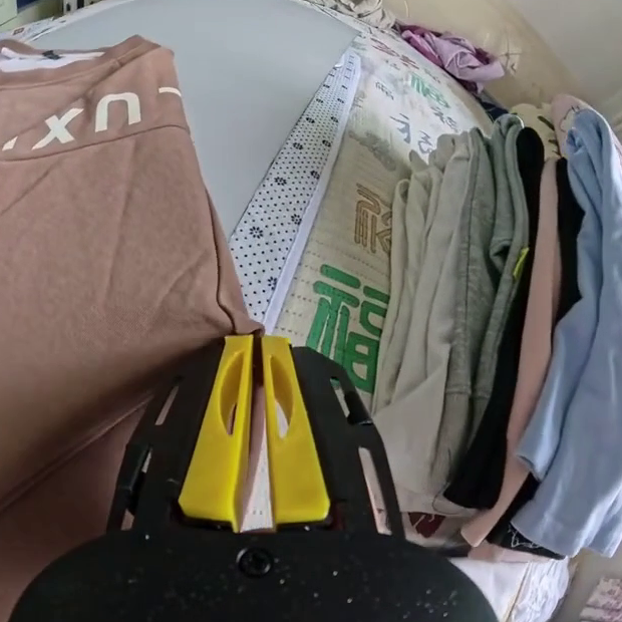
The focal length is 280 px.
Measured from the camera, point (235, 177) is 0.22 m away.
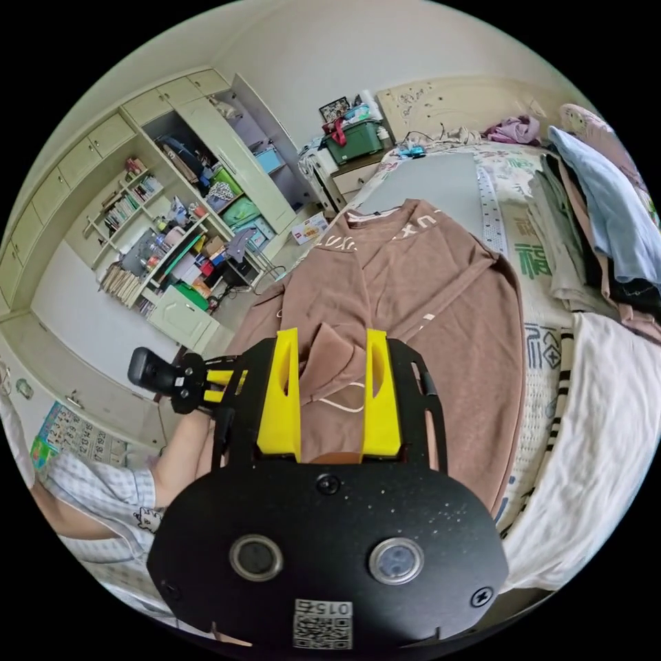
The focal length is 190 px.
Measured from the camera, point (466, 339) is 0.24 m away.
